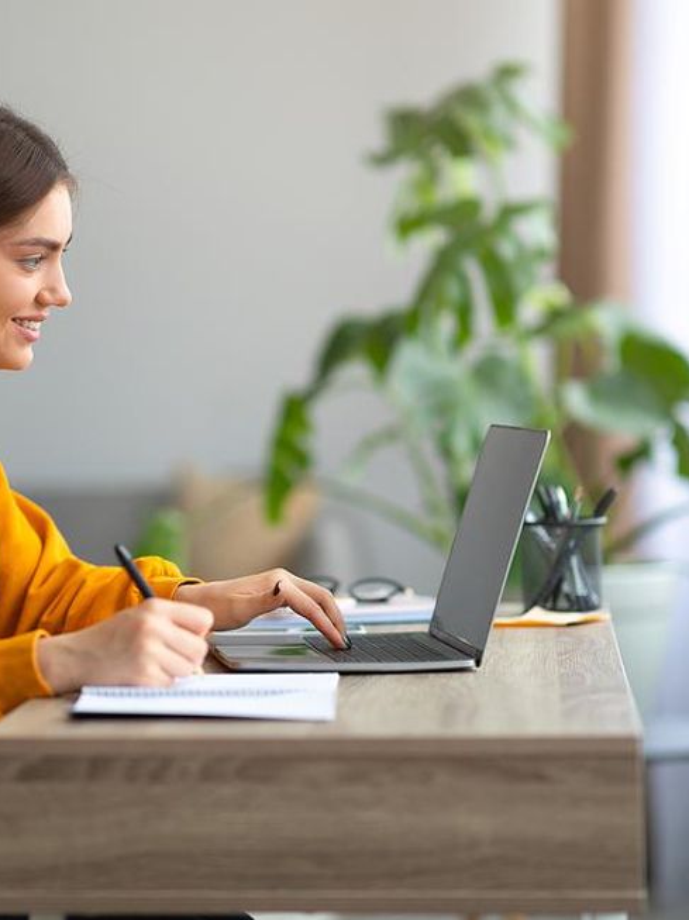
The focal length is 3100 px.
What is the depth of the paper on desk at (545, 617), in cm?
324.4
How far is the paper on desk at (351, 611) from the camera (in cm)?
328.2
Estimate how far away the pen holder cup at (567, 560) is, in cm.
332.1
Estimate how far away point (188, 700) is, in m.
2.63
